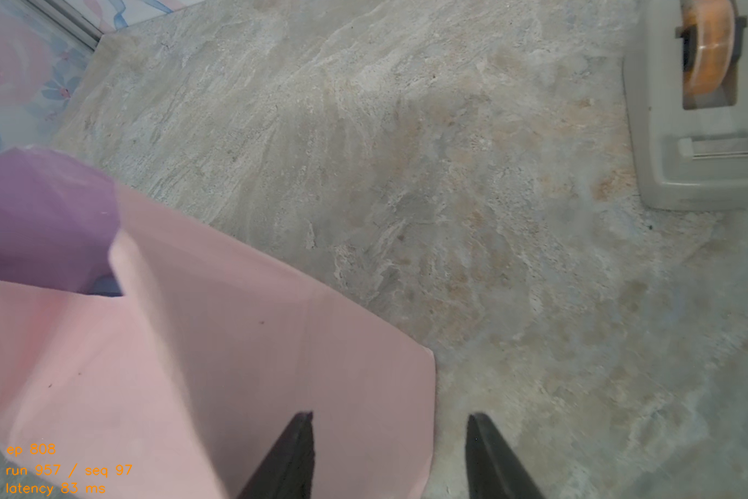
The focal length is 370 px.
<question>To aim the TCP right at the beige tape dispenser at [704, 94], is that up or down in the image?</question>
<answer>Up.</answer>
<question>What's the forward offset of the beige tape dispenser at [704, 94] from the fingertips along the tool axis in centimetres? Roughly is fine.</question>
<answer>13cm.</answer>
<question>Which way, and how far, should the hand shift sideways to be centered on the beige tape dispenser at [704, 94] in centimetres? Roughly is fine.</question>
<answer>17cm right.</answer>
